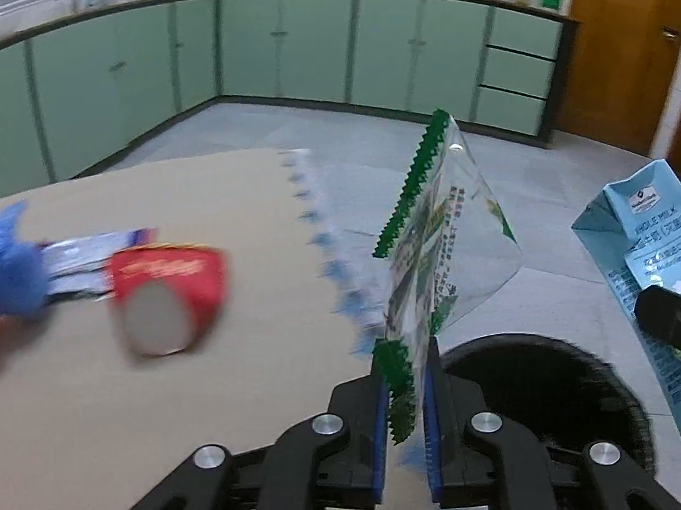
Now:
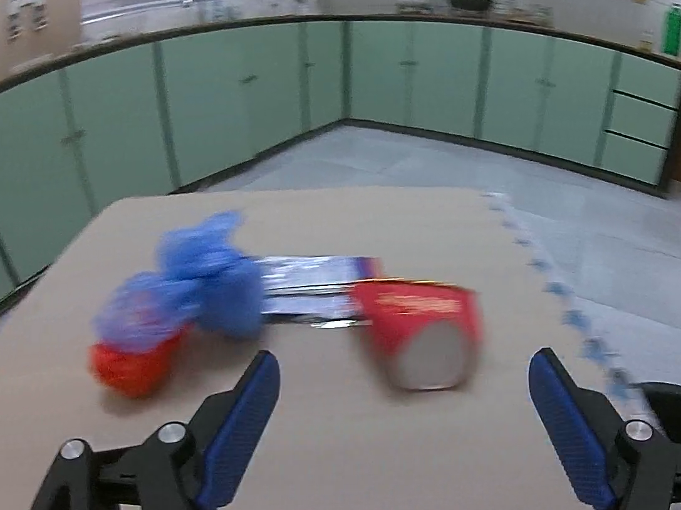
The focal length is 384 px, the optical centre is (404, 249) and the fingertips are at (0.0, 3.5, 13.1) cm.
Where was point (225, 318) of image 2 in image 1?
[10, 301]
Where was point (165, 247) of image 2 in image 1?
out of view
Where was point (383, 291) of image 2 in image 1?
[134, 260]
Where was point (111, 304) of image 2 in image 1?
out of view
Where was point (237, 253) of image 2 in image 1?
[9, 239]
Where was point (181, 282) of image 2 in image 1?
out of view
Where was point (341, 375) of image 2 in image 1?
[99, 346]
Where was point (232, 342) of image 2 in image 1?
[28, 325]
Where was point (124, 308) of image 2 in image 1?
out of view
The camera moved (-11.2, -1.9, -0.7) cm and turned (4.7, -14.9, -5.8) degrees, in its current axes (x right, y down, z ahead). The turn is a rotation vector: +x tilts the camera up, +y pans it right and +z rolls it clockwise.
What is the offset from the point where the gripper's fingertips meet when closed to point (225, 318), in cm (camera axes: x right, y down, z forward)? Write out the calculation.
Same point in image 1: (10, 301)
Lens distortion: too large to triangulate
Depth ≈ 22.4 cm
Right of the camera ≈ -11.4 cm
Down from the camera ≈ 4.4 cm
From the fingertips = (right, down, depth) - fingertips = (-11.4, 4.4, 22.4) - (0.0, 3.5, 13.1) = (-11.4, 0.9, 9.3) cm
Between the fingers? no
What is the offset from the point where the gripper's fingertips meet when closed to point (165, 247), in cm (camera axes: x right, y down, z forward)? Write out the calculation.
Same point in image 1: out of view, so can't triangulate
Depth ≈ 20.6 cm
Right of the camera ≈ -14.9 cm
Down from the camera ≈ -0.1 cm
From the fingertips = (right, down, depth) - fingertips = (-14.9, -0.1, 20.6) - (0.0, 3.5, 13.1) = (-14.9, -3.6, 7.5) cm
Between the fingers? no
